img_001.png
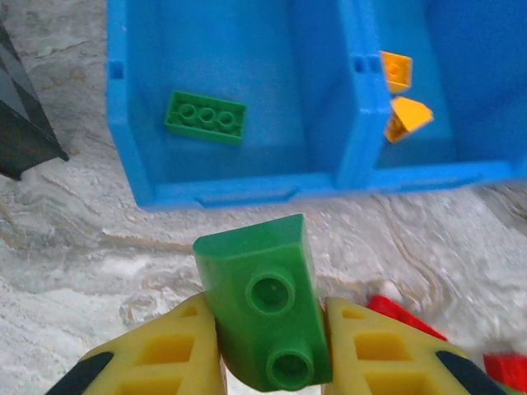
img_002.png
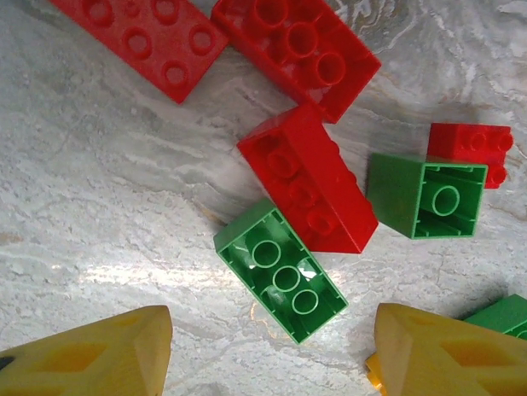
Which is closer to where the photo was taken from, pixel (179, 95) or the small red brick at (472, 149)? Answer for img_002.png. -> Going with pixel (179, 95).
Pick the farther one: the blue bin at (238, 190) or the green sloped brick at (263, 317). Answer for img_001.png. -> The blue bin is more distant.
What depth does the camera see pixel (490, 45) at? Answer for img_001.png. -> 10.8 inches from the camera.
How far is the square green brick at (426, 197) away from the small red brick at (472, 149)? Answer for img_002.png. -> Estimated: 1.7 inches.
